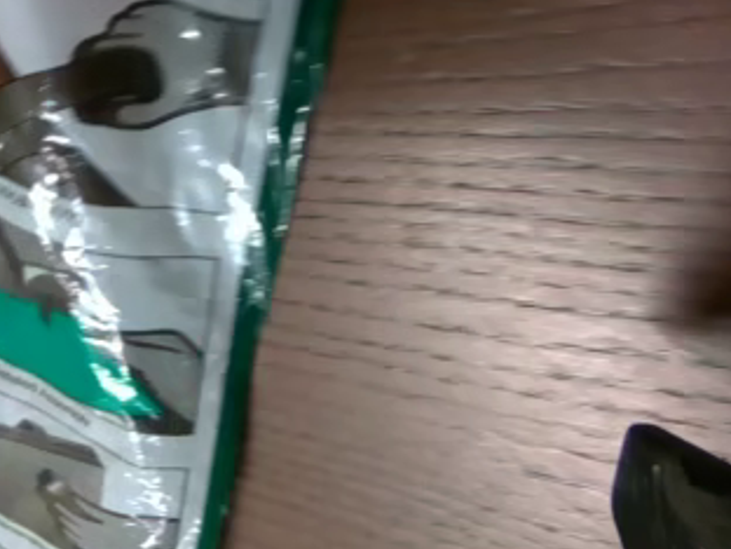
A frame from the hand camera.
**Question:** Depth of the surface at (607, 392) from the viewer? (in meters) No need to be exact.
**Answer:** Approximately 0.12m.

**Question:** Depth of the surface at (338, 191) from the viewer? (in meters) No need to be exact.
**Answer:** Approximately 0.12m.

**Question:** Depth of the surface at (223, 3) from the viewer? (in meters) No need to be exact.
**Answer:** Approximately 0.10m.

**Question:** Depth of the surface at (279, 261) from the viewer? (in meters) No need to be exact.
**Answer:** Approximately 0.13m.

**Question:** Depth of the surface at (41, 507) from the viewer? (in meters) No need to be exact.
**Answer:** Approximately 0.16m.

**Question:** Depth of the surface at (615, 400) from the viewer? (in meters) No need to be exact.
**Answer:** Approximately 0.12m.

